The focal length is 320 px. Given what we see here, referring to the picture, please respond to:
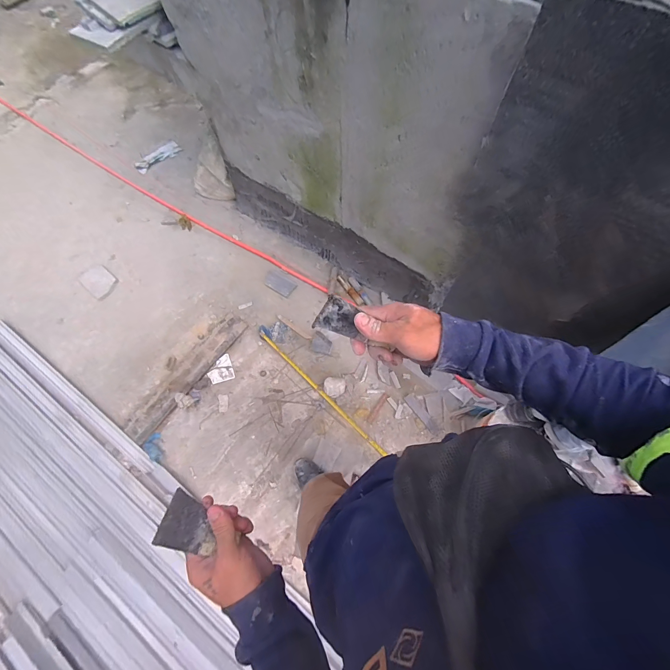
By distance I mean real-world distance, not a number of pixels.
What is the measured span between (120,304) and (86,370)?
13.41 inches

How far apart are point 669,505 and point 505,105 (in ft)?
2.285

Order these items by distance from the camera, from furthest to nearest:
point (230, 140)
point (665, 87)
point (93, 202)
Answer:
point (93, 202) > point (230, 140) > point (665, 87)

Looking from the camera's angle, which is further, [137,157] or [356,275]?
[137,157]

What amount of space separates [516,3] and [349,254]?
3.326 feet

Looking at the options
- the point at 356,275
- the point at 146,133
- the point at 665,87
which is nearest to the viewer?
the point at 665,87

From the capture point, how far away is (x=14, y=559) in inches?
47.00

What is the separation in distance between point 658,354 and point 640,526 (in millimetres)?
673

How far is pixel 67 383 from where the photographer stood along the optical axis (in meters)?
1.438

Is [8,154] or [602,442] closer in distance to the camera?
[602,442]

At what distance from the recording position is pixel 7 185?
176.7 cm

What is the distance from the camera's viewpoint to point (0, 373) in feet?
4.632

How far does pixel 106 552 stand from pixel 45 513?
0.956 feet

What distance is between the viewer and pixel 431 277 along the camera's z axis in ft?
4.122

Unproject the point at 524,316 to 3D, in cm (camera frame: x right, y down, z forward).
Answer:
(72.4, -7.0, 123.1)

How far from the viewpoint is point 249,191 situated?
1572 mm

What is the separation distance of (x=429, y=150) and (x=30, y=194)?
2137 millimetres

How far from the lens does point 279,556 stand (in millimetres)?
1224

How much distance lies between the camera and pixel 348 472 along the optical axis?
1.323 m

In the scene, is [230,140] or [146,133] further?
[146,133]

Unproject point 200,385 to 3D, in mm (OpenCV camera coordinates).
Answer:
(-603, 226, 1447)

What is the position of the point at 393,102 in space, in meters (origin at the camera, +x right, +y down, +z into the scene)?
(0.147, -0.578, 0.803)

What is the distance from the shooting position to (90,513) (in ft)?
4.008
